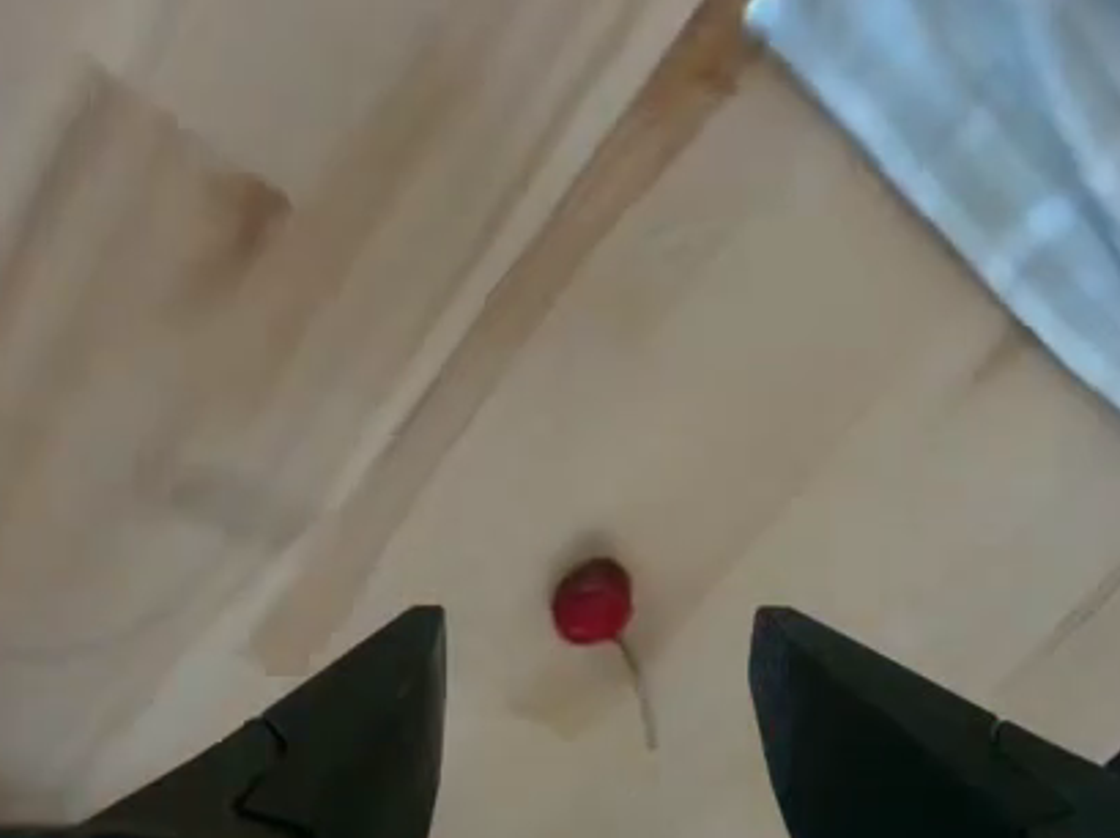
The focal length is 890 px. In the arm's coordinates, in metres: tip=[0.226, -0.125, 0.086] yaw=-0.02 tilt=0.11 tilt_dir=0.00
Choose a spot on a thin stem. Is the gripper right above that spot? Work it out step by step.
Thin stem: pixel (642, 696)
Going straight down, the gripper lands at: (527, 423)
Gap right in the picture ≈ 0.032 m
Gap up in the picture ≈ -0.080 m
Picture right, in the arm's axes = (cos(yaw), sin(yaw)) = (cos(-0.02), sin(-0.02)) = (1.000, -0.020)
Picture up, in the arm's axes = (-sin(yaw), cos(yaw)) = (0.020, 1.000)
Move = gap right × picture right + gap up × picture up = 0.032 × (1.000, -0.020) + (-0.080) × (0.020, 1.000) = (0.030, -0.081) m
Goal = tip + move = (0.226, -0.125) + (0.030, -0.081) = (0.256, -0.206) m
Length of the move = √(0.030² + (-0.081)²) = 0.086 m
Lined up (within 0.02 m)? 0.086 ≥ 0.02, so no
